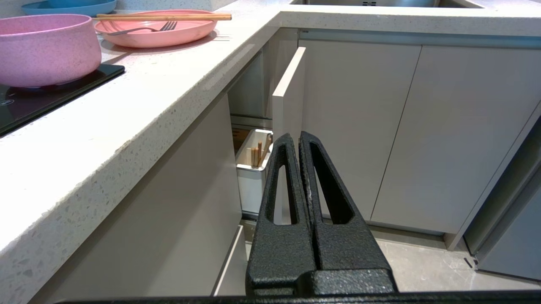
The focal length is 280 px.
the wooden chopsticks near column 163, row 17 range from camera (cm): 48.4
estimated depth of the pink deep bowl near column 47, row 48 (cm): 26.0
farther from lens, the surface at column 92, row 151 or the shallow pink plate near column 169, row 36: shallow pink plate near column 169, row 36
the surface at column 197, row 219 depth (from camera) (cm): 42.9
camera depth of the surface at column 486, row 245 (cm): 93.0
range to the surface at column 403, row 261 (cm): 98.3
